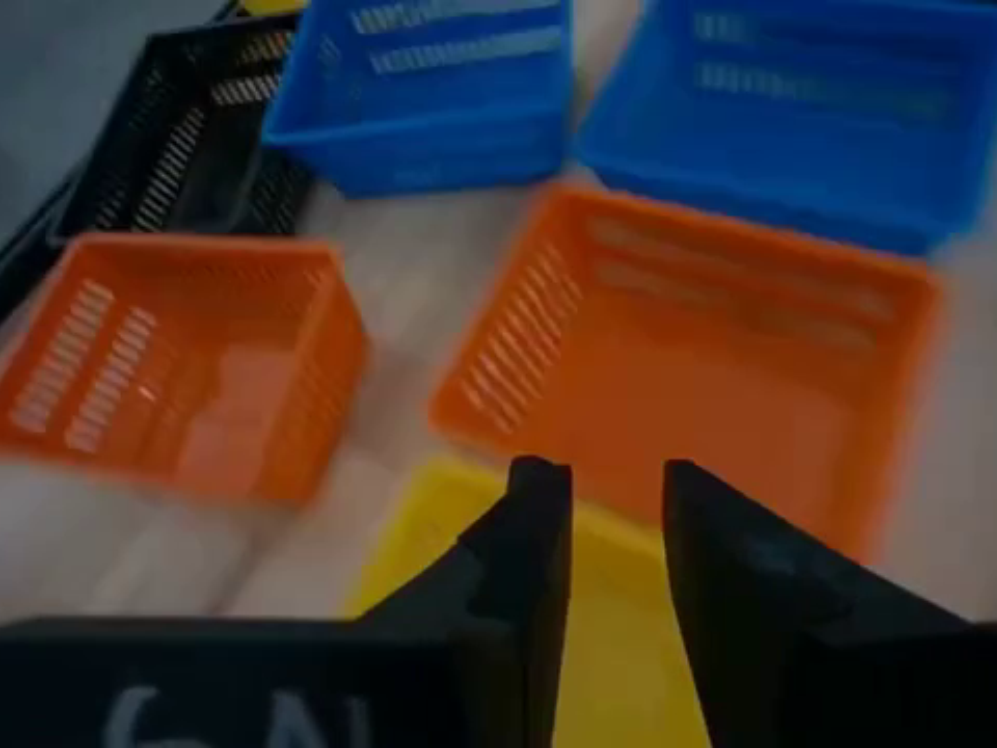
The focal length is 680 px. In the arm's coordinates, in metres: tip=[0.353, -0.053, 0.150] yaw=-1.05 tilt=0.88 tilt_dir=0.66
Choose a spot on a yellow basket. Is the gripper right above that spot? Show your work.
Yellow basket: at (628, 705)
Spot straight below the gripper: (669, 645)
Gap right in the image ~ -0.016 m
Gap up in the image ~ -0.020 m
Image right, in the arm's axes = (cos(yaw), sin(yaw)) = (cos(-1.05), sin(-1.05)) = (0.498, -0.867)
Image up, in the arm's axes = (-sin(yaw), cos(yaw)) = (0.867, 0.498)
Move = gap right * image right + gap up * image up = -0.016 * (0.498, -0.867) + (-0.020) * (0.867, 0.498) = (-0.025, 0.004) m
Goal = tip + move = (0.353, -0.053) + (-0.025, 0.004) = (0.328, -0.049) m
Distance to move = sqrt((-0.025)**2 + 0.004**2) = 0.025 m
Lined up (within 0.02 m)? 0.025 >= 0.02, so no
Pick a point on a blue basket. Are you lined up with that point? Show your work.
Blue basket: at (401, 102)
Spot straight below the gripper: (669, 645)
Gap right in the image ~ -0.137 m
Gap up in the image ~ 0.308 m
Image right, in the arm's axes = (cos(yaw), sin(yaw)) = (cos(-1.05), sin(-1.05)) = (0.498, -0.867)
Image up, in the arm's axes = (-sin(yaw), cos(yaw)) = (0.867, 0.498)
Move = gap right * image right + gap up * image up = -0.137 * (0.498, -0.867) + 0.308 * (0.867, 0.498) = (0.199, 0.272) m
Goal = tip + move = (0.353, -0.053) + (0.199, 0.272) = (0.552, 0.219) m
Distance to move = sqrt(0.199**2 + 0.272**2) = 0.337 m
Lined up (within 0.02 m)? 0.337 >= 0.02, so no
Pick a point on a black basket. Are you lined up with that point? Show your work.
Black basket: at (183, 175)
Spot straight below the gripper: (669, 645)
Gap right in the image ~ -0.280 m
Gap up in the image ~ 0.279 m
Image right, in the arm's axes = (cos(yaw), sin(yaw)) = (cos(-1.05), sin(-1.05)) = (0.498, -0.867)
Image up, in the arm's axes = (-sin(yaw), cos(yaw)) = (0.867, 0.498)
Move = gap right * image right + gap up * image up = -0.280 * (0.498, -0.867) + 0.279 * (0.867, 0.498) = (0.102, 0.382) m
Goal = tip + move = (0.353, -0.053) + (0.102, 0.382) = (0.455, 0.329) m
Distance to move = sqrt(0.102**2 + 0.382**2) = 0.395 m
Lined up (within 0.02 m)? 0.395 >= 0.02, so no
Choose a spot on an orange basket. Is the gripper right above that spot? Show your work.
Orange basket: at (179, 381)
Spot straight below the gripper: (669, 645)
Gap right in the image ~ -0.241 m
Gap up in the image ~ 0.132 m
Image right, in the arm's axes = (cos(yaw), sin(yaw)) = (cos(-1.05), sin(-1.05)) = (0.498, -0.867)
Image up, in the arm's axes = (-sin(yaw), cos(yaw)) = (0.867, 0.498)
Move = gap right * image right + gap up * image up = -0.241 * (0.498, -0.867) + 0.132 * (0.867, 0.498) = (-0.006, 0.275) m
Goal = tip + move = (0.353, -0.053) + (-0.006, 0.275) = (0.347, 0.222) m
Distance to move = sqrt((-0.006)**2 + 0.275**2) = 0.275 m
Lined up (within 0.02 m)? 0.275 >= 0.02, so no
